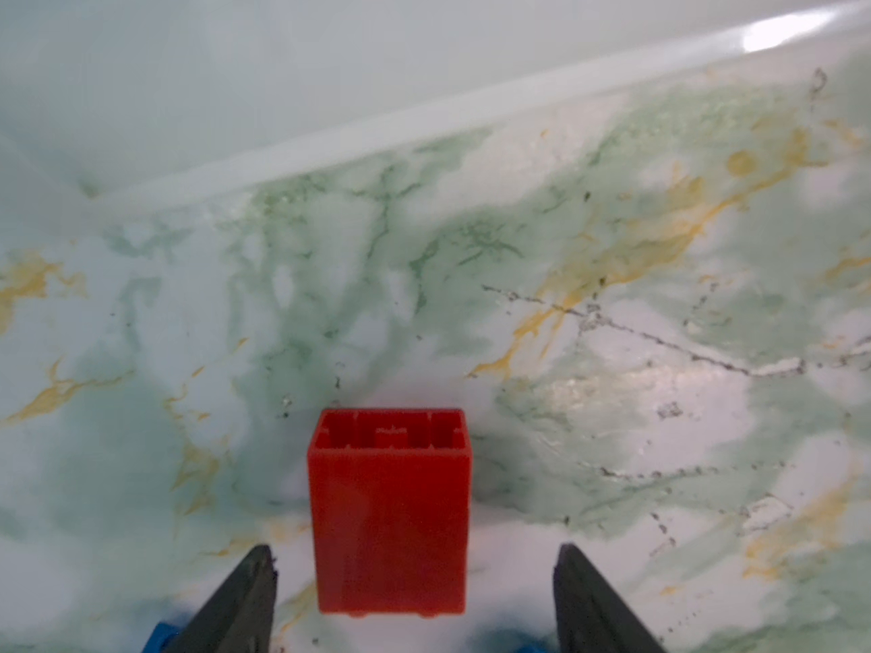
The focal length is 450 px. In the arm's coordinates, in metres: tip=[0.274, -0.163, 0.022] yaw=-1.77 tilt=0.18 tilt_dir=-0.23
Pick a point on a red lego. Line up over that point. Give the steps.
Red lego: at (387, 515)
Where the gripper would land: (407, 571)
Gap right in the image ≈ -0.004 m
Gap up in the image ≈ 0.014 m
Image right, in the arm's axes = (cos(yaw), sin(yaw)) = (cos(-1.77), sin(-1.77)) = (-0.198, -0.980)
Image up, in the arm's axes = (-sin(yaw), cos(yaw)) = (0.980, -0.198)
Move = gap right × image right + gap up × image up = -0.004 × (-0.198, -0.980) + 0.014 × (0.980, -0.198) = (0.015, 0.001) m
Target = tip + move = (0.274, -0.163) + (0.015, 0.001) = (0.289, -0.162) m
Distance to move = √(0.015² + 0.001²) = 0.015 m
Lined up already (within 0.02 m)? 0.015 < 0.02, so yes
